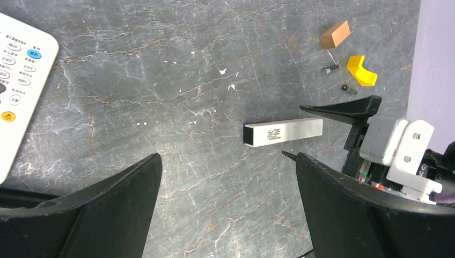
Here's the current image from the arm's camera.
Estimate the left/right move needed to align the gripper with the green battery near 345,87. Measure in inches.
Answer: 8.9 inches to the right
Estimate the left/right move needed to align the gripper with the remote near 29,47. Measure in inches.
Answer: 6.1 inches to the left
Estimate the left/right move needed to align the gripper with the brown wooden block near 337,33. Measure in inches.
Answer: 7.1 inches to the right
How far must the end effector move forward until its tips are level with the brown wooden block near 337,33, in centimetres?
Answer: about 28.5 centimetres
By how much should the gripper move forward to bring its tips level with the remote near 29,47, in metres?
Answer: about 0.085 metres
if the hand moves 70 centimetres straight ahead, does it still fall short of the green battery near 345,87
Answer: no
